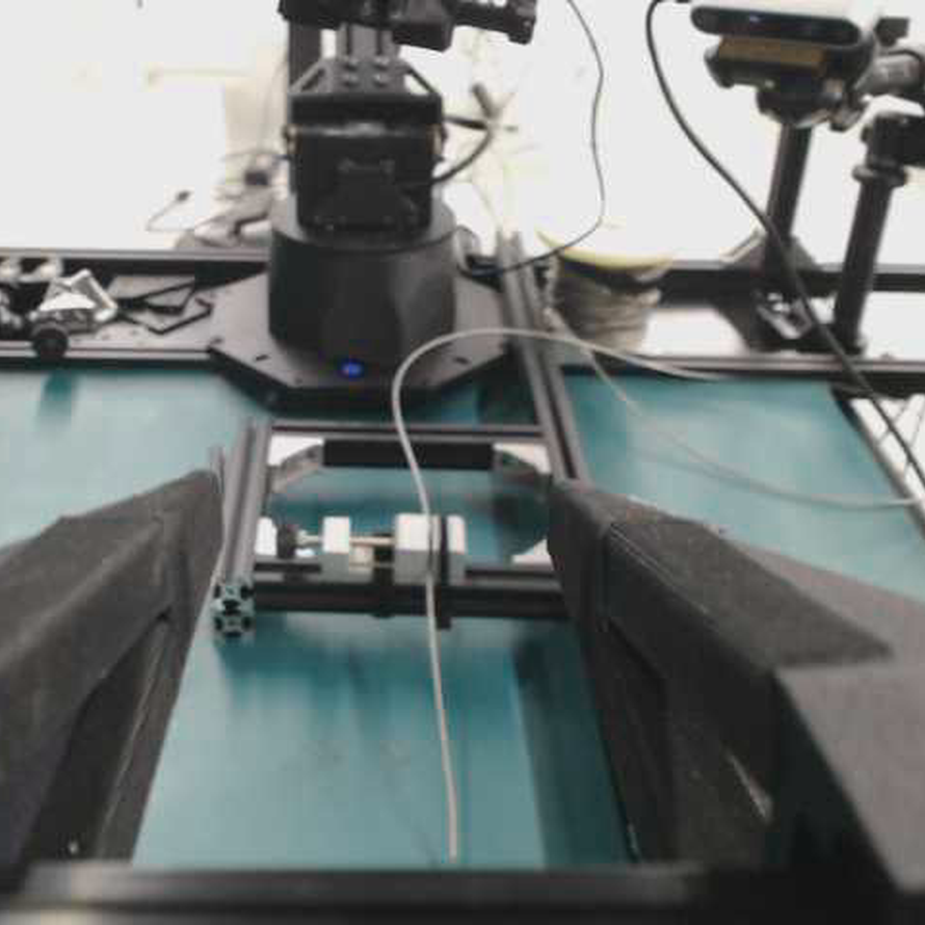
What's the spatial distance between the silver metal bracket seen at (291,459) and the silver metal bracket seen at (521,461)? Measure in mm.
121
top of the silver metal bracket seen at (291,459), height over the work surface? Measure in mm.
38
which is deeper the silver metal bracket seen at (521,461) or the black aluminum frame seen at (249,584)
silver metal bracket
